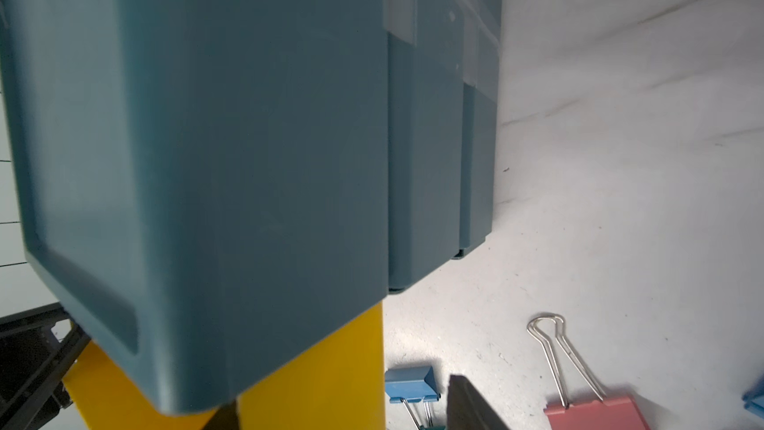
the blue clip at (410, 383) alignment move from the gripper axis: 2 inches right and 6 inches down.
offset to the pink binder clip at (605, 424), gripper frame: 6 inches right, 4 inches down and 2 inches forward.
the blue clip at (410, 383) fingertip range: 7 inches.
